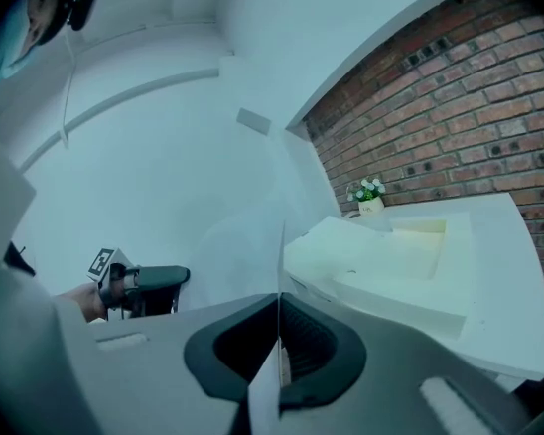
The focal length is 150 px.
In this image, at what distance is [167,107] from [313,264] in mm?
1276

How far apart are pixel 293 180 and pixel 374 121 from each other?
0.558m

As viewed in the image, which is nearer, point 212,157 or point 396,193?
point 396,193

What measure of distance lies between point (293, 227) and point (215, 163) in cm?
62.2

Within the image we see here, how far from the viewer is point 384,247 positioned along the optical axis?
0.373 m

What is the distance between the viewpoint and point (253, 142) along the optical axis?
0.926m

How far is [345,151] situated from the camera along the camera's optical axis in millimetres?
744

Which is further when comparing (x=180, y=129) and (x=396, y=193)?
(x=180, y=129)

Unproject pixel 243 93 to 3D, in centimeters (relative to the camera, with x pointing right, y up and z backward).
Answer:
(-21.4, 88.1, -89.9)

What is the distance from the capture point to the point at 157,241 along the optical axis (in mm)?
720

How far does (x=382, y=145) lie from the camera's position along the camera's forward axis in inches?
21.71

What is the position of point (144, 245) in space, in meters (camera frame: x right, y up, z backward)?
(-0.708, -0.151, -0.696)

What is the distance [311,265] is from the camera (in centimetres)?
44.0

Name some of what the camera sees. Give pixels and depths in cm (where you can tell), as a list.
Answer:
- brick wall (476,117)
- sheet (250,246)
- small potted plant (366,193): 62.3 cm

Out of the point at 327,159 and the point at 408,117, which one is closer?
the point at 408,117

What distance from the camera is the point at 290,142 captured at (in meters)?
0.899

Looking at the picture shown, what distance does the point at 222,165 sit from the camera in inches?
34.03

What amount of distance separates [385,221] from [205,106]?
1252 millimetres
